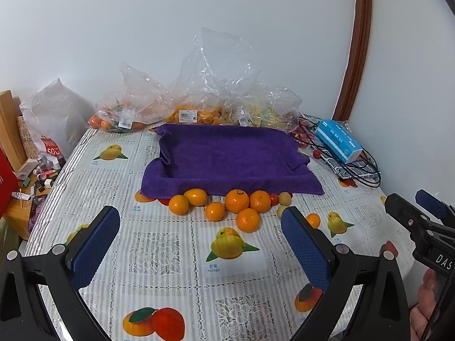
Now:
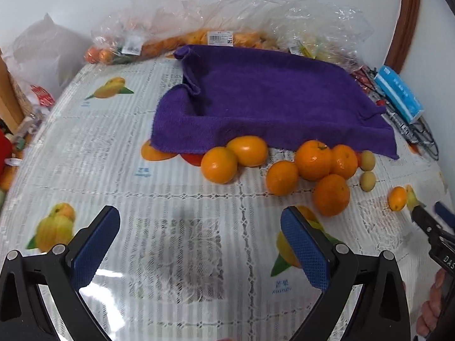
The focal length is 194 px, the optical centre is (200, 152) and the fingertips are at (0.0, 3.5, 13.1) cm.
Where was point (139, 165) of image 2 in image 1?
[134, 204]
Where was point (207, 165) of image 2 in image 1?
[172, 204]
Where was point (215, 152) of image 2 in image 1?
[176, 198]
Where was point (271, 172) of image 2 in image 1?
[207, 209]
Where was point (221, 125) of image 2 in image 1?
[180, 183]
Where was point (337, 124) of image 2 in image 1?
[262, 178]
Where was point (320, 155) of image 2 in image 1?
[238, 198]
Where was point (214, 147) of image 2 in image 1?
[176, 195]
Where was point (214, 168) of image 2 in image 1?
[175, 206]
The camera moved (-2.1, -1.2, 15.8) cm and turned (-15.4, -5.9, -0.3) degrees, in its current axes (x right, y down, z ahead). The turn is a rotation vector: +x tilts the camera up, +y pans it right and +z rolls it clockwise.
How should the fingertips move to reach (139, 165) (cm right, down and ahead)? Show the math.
Same point in image 1: (134, 204)
Lens distortion: too large to triangulate
Depth by eye ≈ 19.9 cm
Right of the camera ≈ -6.5 cm
Down from the camera ≈ 1.4 cm
From the fingertips = (right, down, depth) - fingertips = (-6.5, 1.4, 19.9) - (0.0, 3.5, 13.1) = (-6.5, -2.1, 6.8) cm
Would closing now pinch that exact spot? no
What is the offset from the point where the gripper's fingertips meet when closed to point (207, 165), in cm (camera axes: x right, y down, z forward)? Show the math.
Same point in image 1: (172, 204)
Lens distortion: too large to triangulate
Depth by eye ≈ 17.6 cm
Right of the camera = (x - centre x) * depth / focal length = (207 - 200) * 17.6 / 194 = 0.6 cm
Down from the camera = (y - centre y) * depth / focal length = (165 - 152) * 17.6 / 194 = 1.2 cm
From the fingertips = (right, down, depth) - fingertips = (0.6, 1.2, 17.6) - (0.0, 3.5, 13.1) = (0.6, -2.3, 4.5) cm
Would closing now pinch that exact spot? no
